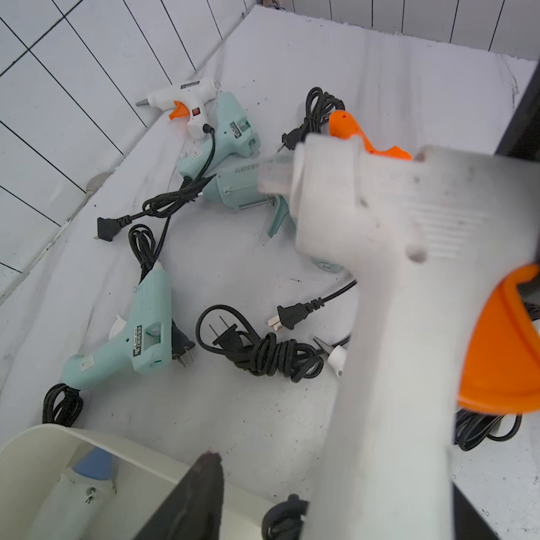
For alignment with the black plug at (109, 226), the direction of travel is left.
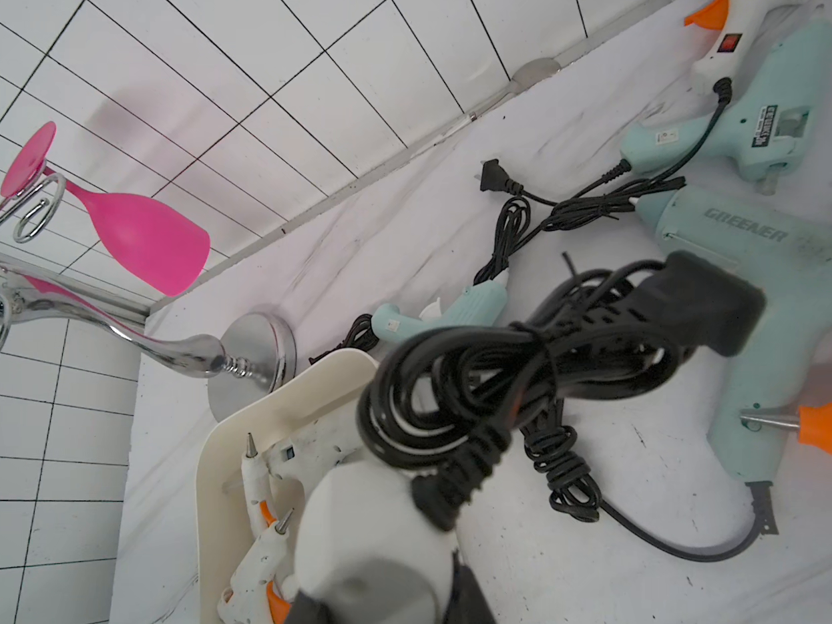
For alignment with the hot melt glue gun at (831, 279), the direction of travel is right.
